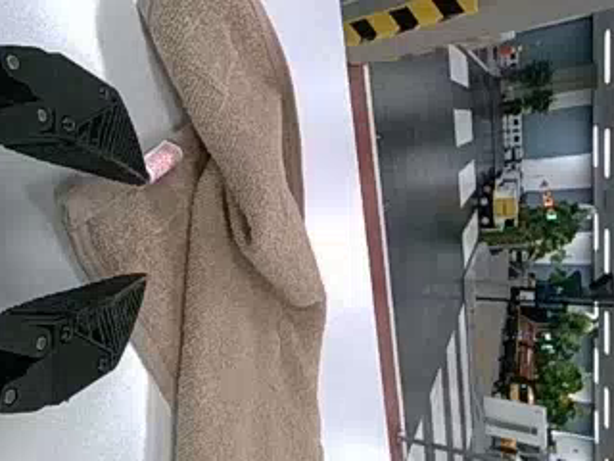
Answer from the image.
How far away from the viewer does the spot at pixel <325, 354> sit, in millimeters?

It's about 400 millimeters away.

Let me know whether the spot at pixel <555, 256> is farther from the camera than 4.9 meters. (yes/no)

yes

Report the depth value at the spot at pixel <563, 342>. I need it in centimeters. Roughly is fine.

Looks like 1147 centimeters.

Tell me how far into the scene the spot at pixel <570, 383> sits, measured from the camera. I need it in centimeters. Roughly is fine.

Its depth is about 947 centimeters.

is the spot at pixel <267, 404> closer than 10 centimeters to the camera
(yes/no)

no

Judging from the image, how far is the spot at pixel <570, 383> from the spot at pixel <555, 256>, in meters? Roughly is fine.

It's about 3.54 meters.

